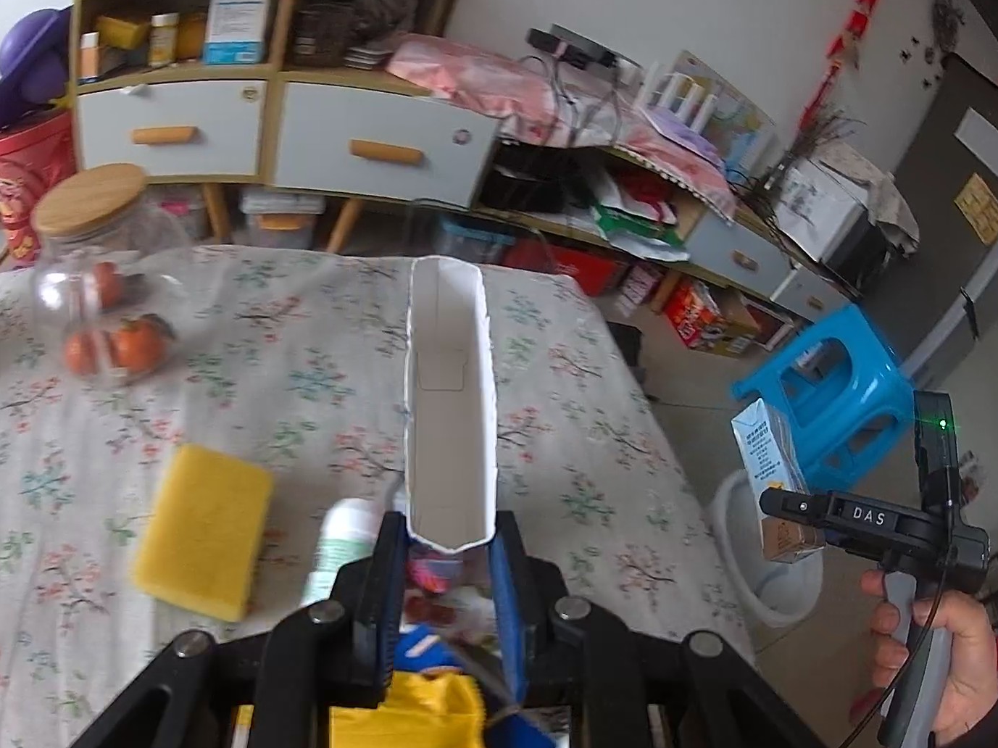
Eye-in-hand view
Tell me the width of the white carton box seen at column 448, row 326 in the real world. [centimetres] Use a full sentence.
The white carton box seen at column 448, row 326 has a width of 2.6 cm.
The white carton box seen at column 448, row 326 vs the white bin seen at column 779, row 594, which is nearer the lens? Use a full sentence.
Between the white carton box seen at column 448, row 326 and the white bin seen at column 779, row 594, the lens is nearest to the white carton box.
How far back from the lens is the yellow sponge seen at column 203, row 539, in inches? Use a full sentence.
In camera coordinates, the yellow sponge seen at column 203, row 539 has a depth of 7.6 in.
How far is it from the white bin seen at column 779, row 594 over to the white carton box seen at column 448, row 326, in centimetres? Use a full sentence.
As the crow flies, the white bin seen at column 779, row 594 to the white carton box seen at column 448, row 326 is 54.1 cm.
